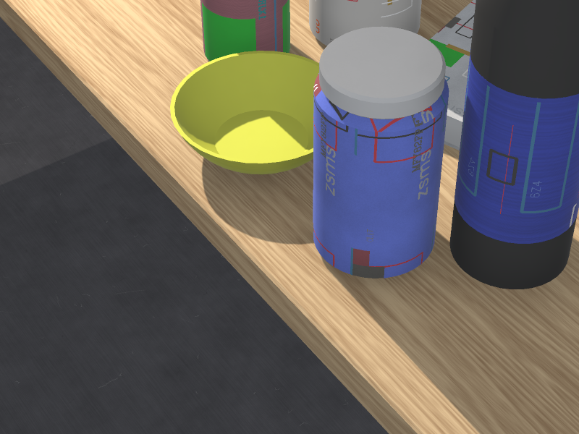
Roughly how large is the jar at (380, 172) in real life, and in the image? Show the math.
Physical span ≈ 15.5 cm
Edges: (380, 278), (381, 27)
Span in pixels = √((381 − 380)² + (278 − 27)²) = 251 px
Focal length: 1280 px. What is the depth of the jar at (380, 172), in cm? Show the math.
Depth = focal length × physical span / span in pixels = 1280 × 15.5 / 251 = 79.0 cm
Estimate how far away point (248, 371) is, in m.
1.665
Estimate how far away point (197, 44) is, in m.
0.982
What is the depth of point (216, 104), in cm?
90.7
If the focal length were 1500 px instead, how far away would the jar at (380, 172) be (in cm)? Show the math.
Depth = focal length × physical span / span in pixels = 1500 × 15.5 / 251 = 92.6 cm
